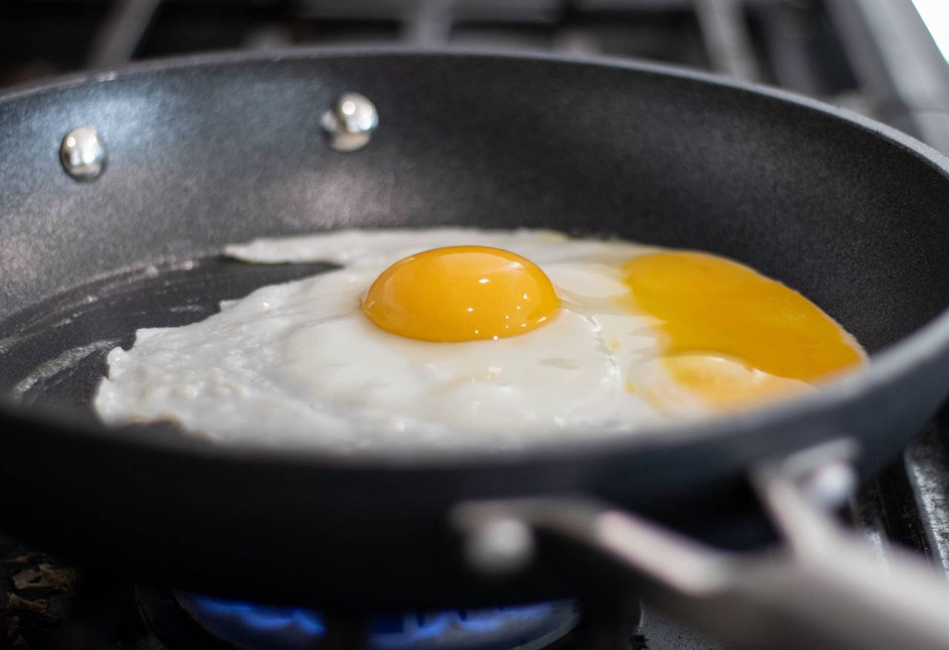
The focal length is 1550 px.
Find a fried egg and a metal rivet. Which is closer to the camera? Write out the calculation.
Fried egg: pixel (475, 342), depth: about 32.2 cm
Metal rivet: pixel (500, 545), depth: about 22.8 cm
Comparison: 22.8 < 32.2
Closer to the camera: metal rivet
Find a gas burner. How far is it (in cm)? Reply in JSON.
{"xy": [350, 633], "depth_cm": 26.5}
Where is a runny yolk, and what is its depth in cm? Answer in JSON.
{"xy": [735, 327], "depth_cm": 33.3}
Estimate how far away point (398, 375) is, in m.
0.311
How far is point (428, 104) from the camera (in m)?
0.404
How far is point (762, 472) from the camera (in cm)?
23.4
